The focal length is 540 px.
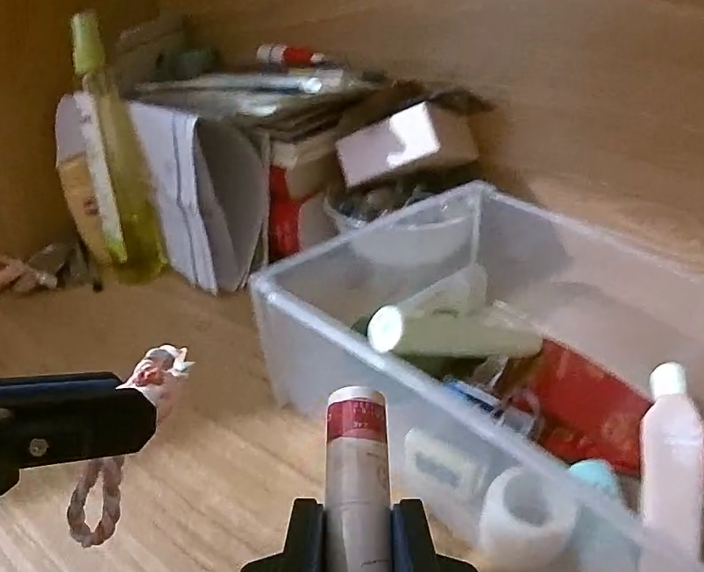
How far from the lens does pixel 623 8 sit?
27.7 centimetres

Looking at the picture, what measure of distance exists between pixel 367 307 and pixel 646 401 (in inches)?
6.17

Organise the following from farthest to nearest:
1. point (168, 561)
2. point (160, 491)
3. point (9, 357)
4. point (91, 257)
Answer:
1. point (91, 257)
2. point (9, 357)
3. point (160, 491)
4. point (168, 561)

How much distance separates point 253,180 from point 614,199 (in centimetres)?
24.6

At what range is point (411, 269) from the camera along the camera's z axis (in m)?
0.307

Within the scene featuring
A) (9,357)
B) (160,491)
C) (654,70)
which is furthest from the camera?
(9,357)

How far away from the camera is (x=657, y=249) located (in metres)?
0.333

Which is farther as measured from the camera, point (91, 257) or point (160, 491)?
point (91, 257)

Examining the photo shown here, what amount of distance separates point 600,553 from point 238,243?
0.305 m

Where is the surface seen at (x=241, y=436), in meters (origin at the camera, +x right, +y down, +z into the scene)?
(-0.056, 0.075, 0.262)

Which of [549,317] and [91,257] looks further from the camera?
[91,257]

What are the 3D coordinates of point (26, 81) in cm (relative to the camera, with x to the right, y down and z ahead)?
(-29.4, -20.3, 41.1)

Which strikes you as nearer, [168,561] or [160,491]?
[168,561]

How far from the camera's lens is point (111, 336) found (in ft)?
1.146

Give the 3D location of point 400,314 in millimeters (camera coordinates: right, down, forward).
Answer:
(17, 10, 187)

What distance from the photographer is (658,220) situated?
1.063ft

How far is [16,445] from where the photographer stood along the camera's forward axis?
106 millimetres

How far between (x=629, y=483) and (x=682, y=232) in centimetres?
18.9

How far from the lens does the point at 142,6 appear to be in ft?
1.594

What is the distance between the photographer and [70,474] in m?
0.242

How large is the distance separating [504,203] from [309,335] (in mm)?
157

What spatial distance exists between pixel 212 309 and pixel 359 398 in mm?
254

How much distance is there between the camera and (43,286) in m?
0.425
